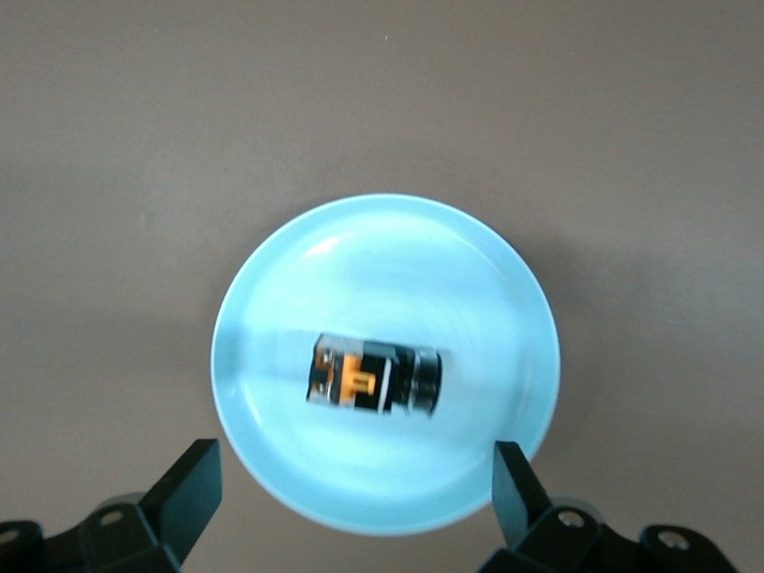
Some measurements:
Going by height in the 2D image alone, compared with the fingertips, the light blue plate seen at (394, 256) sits higher.
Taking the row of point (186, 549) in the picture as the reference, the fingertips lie above it.
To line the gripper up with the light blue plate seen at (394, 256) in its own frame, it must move 0.074 m up.
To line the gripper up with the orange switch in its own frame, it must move 0.014 m up.
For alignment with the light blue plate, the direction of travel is right.
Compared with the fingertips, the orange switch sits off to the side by 0.006 m right.
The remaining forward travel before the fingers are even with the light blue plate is 0.095 m.
